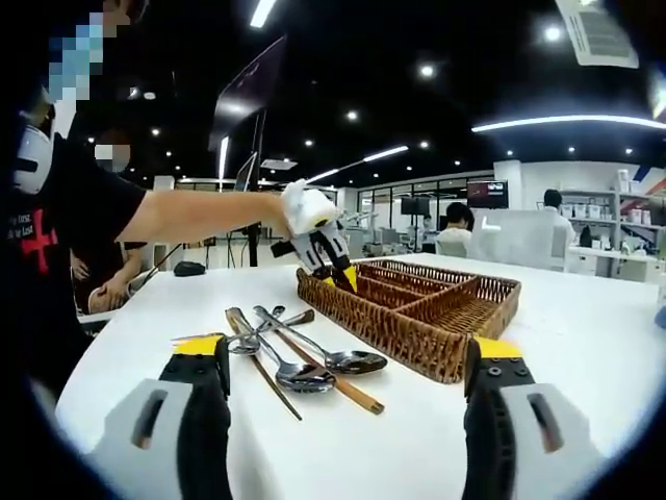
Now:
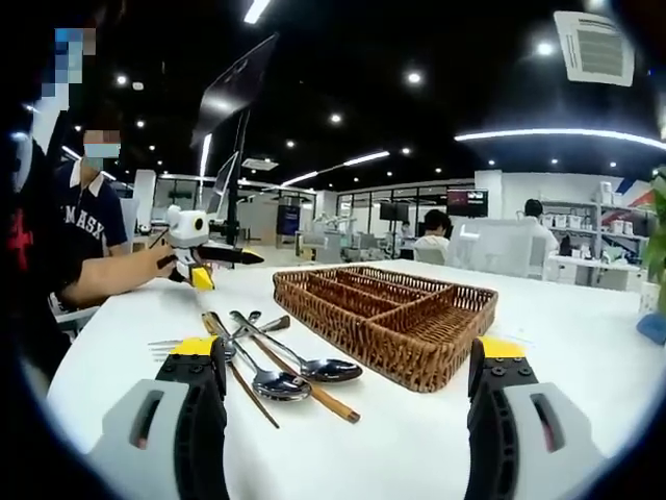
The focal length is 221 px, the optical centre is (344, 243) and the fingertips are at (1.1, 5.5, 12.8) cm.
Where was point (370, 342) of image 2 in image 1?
[396, 333]
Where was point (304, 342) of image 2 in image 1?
[328, 335]
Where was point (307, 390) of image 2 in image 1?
[331, 381]
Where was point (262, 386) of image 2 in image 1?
[286, 379]
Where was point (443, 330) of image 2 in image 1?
[467, 321]
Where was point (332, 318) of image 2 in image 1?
[357, 310]
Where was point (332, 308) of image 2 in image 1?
[357, 300]
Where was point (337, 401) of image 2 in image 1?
[361, 392]
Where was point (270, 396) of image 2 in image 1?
[293, 388]
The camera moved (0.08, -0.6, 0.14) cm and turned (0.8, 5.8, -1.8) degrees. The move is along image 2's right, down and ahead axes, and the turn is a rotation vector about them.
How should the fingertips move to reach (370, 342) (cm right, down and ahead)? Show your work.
Same point in image 1: (396, 333)
Lens distortion: small
With the camera's turn undone = (396, 333) rotated by (-0.8, -5.8, 1.8) degrees = (370, 336)
Disparity in y = 336 − 342 = -6 px, too small to triangulate
Depth by eye ≈ 20.9 cm
Right of the camera ≈ 2.7 cm
Down from the camera ≈ 10.1 cm
From the fingertips = (right, down, depth) − fingertips = (2.7, 10.1, 20.9) − (1.1, 5.5, 12.8) = (1.6, 4.6, 8.1) cm
Between the fingers? no
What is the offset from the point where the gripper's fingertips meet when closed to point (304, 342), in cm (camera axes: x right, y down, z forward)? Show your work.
Same point in image 1: (328, 335)
Lens distortion: small
With the camera's turn undone = (328, 335) rotated by (-0.8, -5.8, 1.8) degrees = (302, 339)
Disparity in y = 339 − 342 = -3 px, too small to triangulate
Depth by eye ≈ 25.9 cm
Right of the camera ≈ -5.1 cm
Down from the camera ≈ 12.7 cm
From the fingertips = (right, down, depth) − fingertips = (-5.1, 12.7, 25.9) − (1.1, 5.5, 12.8) = (-6.2, 7.2, 13.1) cm
Between the fingers? no
